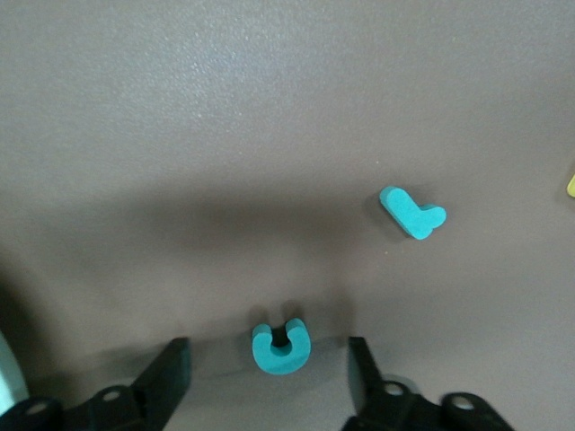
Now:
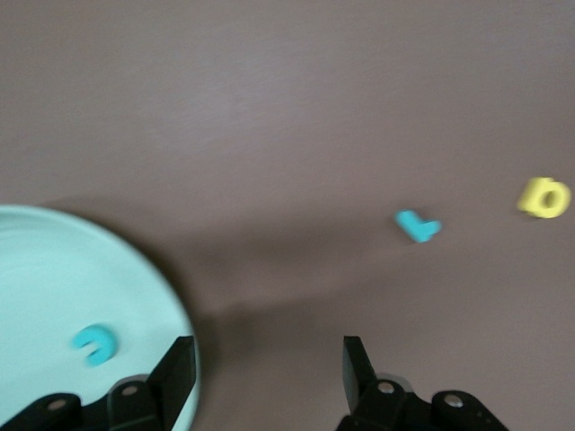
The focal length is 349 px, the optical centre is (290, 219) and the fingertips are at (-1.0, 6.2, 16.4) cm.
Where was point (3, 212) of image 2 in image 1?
out of view
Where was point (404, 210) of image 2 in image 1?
[395, 188]
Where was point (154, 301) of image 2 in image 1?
out of view
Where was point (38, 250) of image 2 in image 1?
out of view
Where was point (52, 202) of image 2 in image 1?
out of view
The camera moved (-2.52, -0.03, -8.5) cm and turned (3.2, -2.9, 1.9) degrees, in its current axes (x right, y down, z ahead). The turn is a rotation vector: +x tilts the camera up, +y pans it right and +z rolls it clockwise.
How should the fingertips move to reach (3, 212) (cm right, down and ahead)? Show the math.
In image 1: out of view, so can't triangulate
Estimated depth ≈ 18.8 cm
Right of the camera = (x - centre x) × depth / focal length = (3 - 290) × 18.8 / 349 = -15.5 cm
Down from the camera = (y - centre y) × depth / focal length = (212 - 219) × 18.8 / 349 = -0.4 cm
Offset = (right, down, depth) - fingertips = (-15.5, -0.4, 18.8) - (-1.0, 6.2, 16.4) = (-14.5, -6.6, 2.4) cm
Between the fingers? no
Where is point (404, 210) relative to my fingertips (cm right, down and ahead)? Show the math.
In image 1: (395, 188)
Lens distortion: small
Without the rotation = (395, 188) rotated by (-3.2, 2.9, -1.9) degrees = (413, 203)
Shift in x = 413 - 404 = 9 px, too small to triangulate
Estimated depth ≈ 22.7 cm
Right of the camera = (x - centre x) × depth / focal length = (404 - 290) × 22.7 / 349 = 7.4 cm
Down from the camera = (y - centre y) × depth / focal length = (210 - 219) × 22.7 / 349 = -0.6 cm
Offset = (right, down, depth) - fingertips = (7.4, -0.6, 22.7) - (-1.0, 6.2, 16.4) = (8.4, -6.8, 6.3) cm
Between the fingers? no
